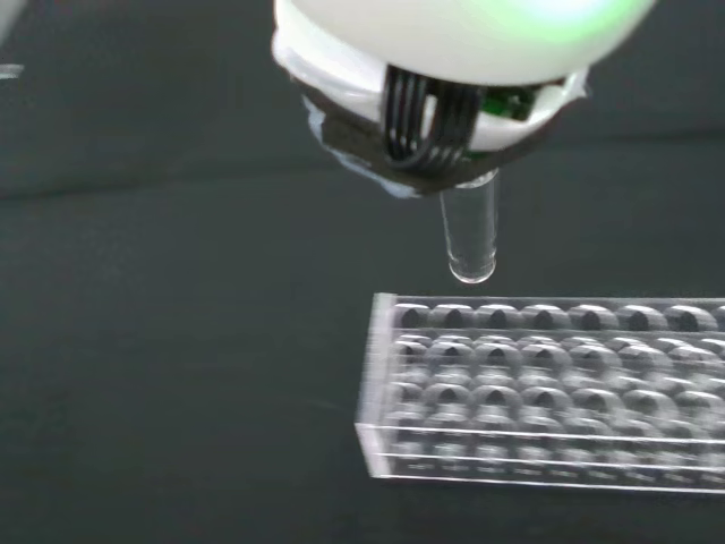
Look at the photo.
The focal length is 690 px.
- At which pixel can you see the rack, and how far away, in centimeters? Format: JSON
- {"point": [544, 391], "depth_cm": 40.0}
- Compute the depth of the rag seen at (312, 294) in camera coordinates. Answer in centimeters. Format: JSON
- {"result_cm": null}
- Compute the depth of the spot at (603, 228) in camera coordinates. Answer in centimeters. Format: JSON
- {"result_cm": 48.3}
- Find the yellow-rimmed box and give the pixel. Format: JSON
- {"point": null}
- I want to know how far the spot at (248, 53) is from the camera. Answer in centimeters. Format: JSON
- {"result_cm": 65.6}
